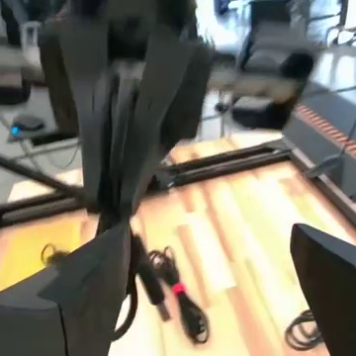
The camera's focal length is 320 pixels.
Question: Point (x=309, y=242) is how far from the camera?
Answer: Approximately 9.3 cm.

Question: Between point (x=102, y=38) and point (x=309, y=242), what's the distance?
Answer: approx 12.0 cm

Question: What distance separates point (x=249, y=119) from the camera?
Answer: Depth: 20.2 cm.

